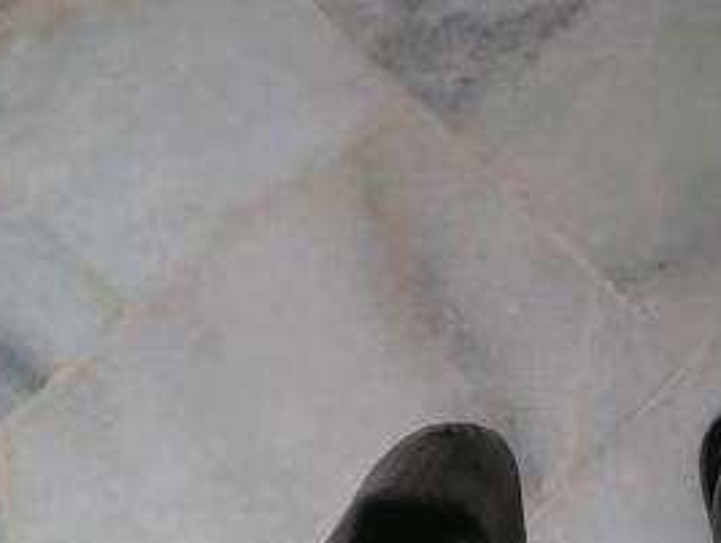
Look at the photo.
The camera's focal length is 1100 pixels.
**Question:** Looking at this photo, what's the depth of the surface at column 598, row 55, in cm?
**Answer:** It's roughly 68.1 centimeters from the lens.

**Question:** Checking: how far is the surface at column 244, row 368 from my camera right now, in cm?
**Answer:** Looks like 72.4 centimeters.

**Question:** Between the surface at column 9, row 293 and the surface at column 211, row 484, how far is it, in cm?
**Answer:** About 19.4 centimeters apart.

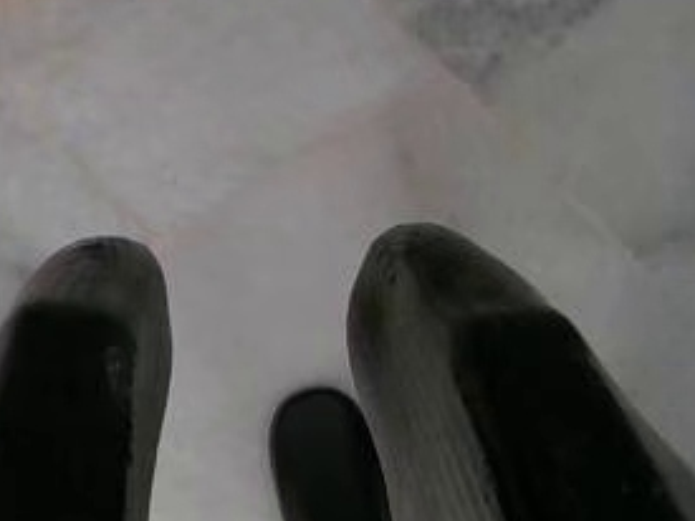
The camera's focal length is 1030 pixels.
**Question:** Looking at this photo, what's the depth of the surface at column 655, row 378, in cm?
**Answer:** It's roughly 71.7 centimeters from the lens.

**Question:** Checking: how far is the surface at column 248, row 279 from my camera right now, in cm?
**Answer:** Looks like 69.9 centimeters.

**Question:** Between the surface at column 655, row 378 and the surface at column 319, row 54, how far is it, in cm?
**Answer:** About 31.3 centimeters apart.

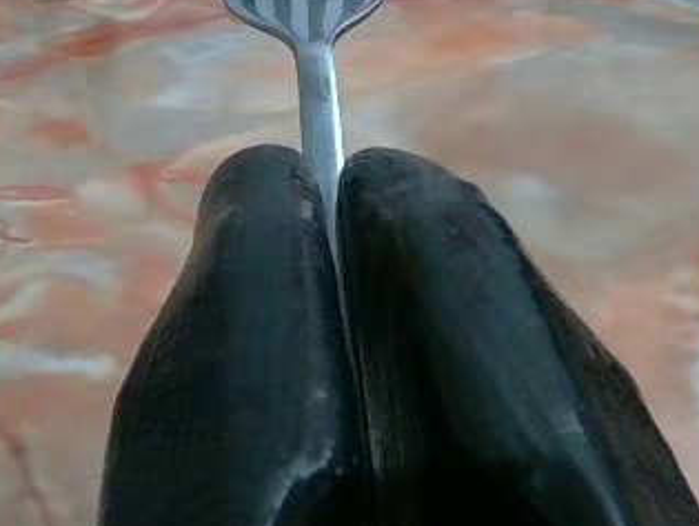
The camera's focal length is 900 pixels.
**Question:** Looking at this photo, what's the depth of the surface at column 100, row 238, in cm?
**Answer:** It's roughly 27.3 centimeters from the lens.

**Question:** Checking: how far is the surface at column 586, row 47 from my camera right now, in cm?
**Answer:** Looks like 40.1 centimeters.

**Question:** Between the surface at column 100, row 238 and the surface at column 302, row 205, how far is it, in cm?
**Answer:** About 20.4 centimeters apart.

